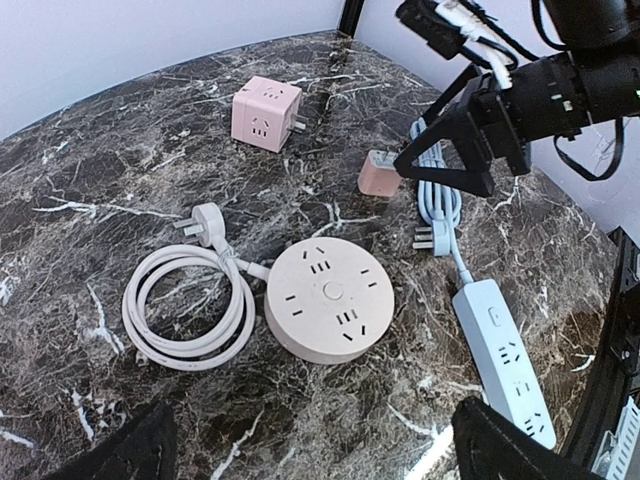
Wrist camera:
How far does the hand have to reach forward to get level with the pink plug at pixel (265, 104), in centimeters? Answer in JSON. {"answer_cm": 29.7}
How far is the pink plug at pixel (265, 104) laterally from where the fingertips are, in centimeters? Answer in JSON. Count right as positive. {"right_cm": -5.1}
